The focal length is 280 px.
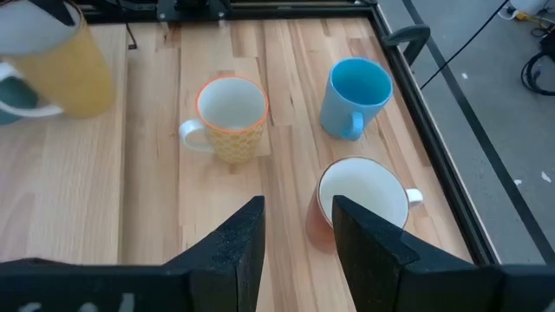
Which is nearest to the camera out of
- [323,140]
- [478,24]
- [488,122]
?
[323,140]

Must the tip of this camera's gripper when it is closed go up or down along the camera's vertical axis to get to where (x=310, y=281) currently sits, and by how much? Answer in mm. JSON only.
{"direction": "down", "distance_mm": 137}

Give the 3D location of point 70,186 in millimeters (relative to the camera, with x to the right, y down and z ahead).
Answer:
(-249, 36, 335)

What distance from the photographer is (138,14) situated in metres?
0.523

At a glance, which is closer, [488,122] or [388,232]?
[388,232]

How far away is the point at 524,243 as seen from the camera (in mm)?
1288

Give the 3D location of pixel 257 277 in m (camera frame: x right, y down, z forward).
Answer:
(-0.006, 0.037, 0.087)

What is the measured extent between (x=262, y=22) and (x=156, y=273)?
0.607 m

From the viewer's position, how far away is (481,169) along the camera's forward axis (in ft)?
4.779

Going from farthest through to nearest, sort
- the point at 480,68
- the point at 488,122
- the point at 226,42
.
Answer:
the point at 480,68, the point at 488,122, the point at 226,42

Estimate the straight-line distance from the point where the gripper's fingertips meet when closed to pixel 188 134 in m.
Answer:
0.253

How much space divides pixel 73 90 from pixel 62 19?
0.077 metres

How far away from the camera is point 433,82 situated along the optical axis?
1.720 metres

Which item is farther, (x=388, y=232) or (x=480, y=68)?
(x=480, y=68)

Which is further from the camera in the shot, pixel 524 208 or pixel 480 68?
pixel 480 68

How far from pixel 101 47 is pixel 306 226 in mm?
420

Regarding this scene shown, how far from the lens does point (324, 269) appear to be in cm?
36.0

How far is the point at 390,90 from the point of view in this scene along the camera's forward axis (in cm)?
38.1

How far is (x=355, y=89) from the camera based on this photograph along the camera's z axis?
1.432 ft

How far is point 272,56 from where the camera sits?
526 millimetres

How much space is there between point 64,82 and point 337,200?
0.352 meters

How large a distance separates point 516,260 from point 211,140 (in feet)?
5.027

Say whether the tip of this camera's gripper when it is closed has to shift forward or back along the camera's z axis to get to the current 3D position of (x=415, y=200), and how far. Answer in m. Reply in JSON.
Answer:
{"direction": "forward", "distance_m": 0.197}

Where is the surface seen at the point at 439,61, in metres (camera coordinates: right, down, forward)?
(1.050, -0.626, 1.820)

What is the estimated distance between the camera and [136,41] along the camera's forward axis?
514 millimetres

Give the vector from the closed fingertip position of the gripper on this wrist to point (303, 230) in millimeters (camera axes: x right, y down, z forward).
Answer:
(24, 80, 272)

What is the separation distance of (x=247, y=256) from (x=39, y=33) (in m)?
0.367
